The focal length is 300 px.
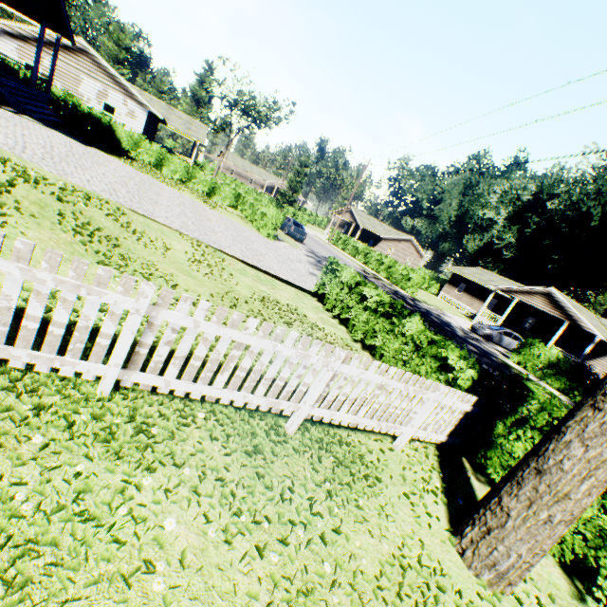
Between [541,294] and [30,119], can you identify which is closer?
[30,119]

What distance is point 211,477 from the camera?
310 centimetres

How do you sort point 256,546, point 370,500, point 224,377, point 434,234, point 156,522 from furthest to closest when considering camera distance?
1. point 434,234
2. point 370,500
3. point 224,377
4. point 256,546
5. point 156,522

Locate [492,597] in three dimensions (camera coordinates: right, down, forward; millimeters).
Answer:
(2346, 3640, 3764)

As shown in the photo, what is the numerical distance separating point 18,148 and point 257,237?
11.9 meters

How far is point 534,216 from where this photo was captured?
157ft

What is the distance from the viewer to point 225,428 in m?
3.71

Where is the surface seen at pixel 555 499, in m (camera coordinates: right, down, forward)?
(2.92, 2.27, 3.52)

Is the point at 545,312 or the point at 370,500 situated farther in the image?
the point at 545,312

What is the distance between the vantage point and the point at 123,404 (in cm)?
318

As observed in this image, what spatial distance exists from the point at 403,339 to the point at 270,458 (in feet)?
18.7

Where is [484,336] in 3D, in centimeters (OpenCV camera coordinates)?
(1536, 278, 2580)

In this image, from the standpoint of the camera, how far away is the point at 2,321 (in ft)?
8.62

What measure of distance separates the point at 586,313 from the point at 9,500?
136ft

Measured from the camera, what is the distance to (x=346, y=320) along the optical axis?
41.0 feet

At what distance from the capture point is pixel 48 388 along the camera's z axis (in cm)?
292

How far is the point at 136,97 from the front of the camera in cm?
2514

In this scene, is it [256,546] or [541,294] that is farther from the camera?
[541,294]

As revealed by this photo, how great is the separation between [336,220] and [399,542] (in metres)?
66.1

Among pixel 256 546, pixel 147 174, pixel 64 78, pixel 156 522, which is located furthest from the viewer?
pixel 64 78

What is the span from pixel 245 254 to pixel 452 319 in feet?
78.8

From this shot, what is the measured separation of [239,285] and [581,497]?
27.4 ft

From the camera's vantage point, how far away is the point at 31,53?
72.5 feet
